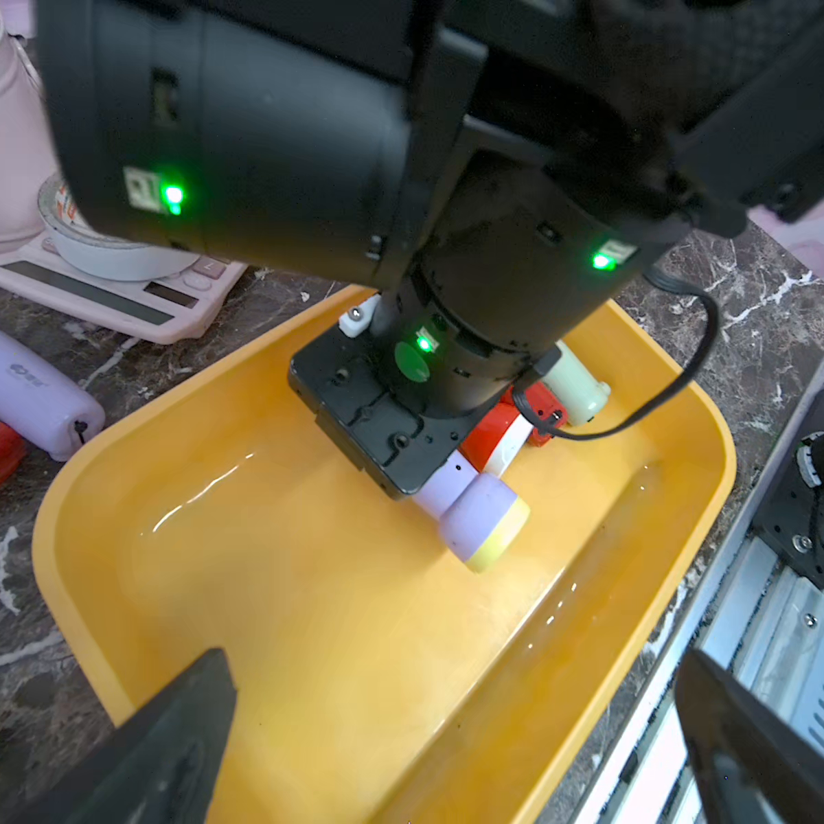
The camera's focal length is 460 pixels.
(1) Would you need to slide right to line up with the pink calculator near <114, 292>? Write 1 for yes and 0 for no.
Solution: 0
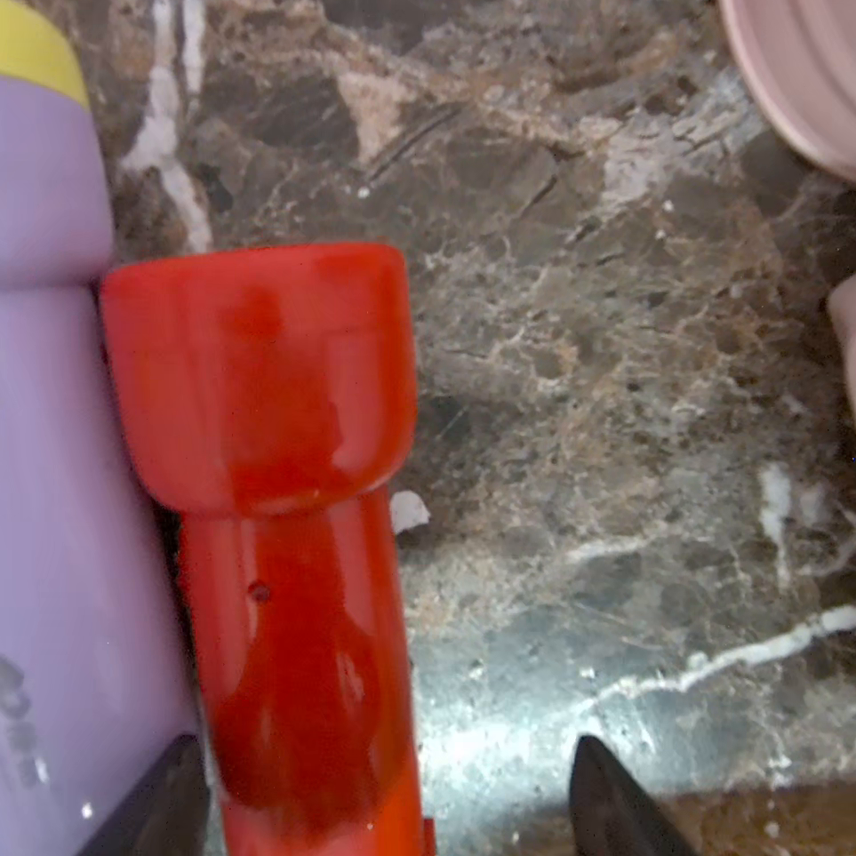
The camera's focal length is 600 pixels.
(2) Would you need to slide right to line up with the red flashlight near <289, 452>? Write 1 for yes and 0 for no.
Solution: 0
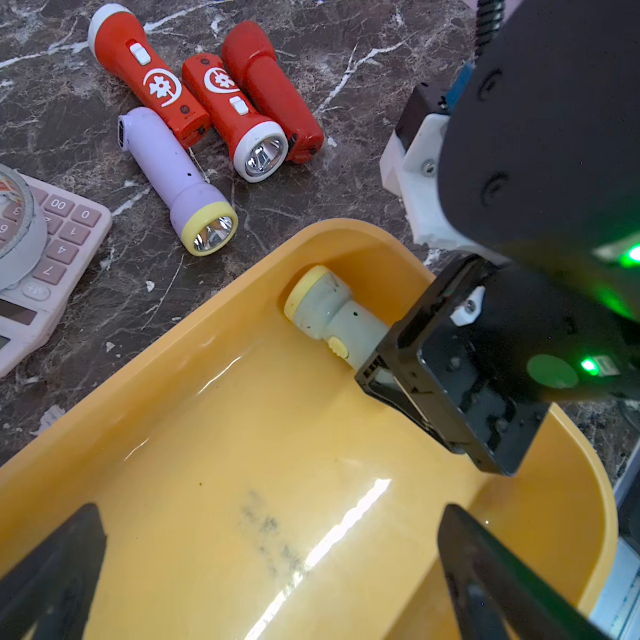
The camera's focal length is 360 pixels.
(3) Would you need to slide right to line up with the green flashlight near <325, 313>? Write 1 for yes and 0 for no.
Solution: 1
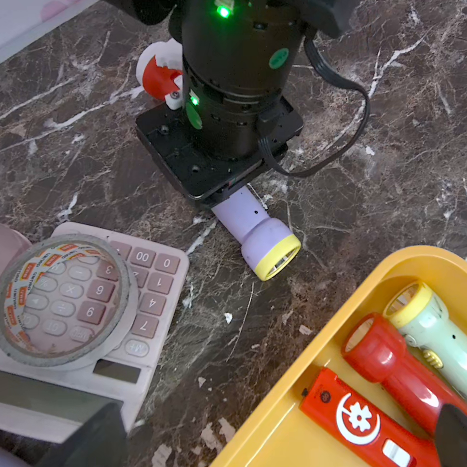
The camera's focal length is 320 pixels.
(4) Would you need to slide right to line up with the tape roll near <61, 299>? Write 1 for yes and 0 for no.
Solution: 0
